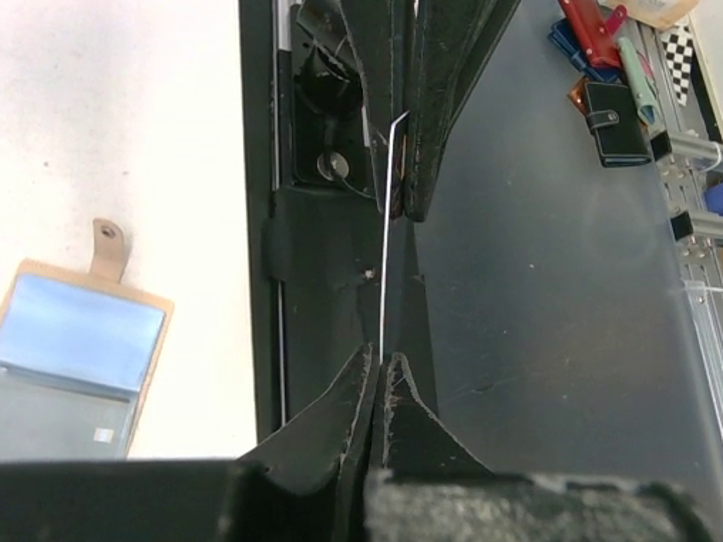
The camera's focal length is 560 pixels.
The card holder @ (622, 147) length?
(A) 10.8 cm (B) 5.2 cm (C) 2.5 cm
(A) 10.8 cm
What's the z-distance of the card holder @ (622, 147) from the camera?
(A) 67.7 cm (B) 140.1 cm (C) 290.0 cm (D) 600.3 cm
(A) 67.7 cm
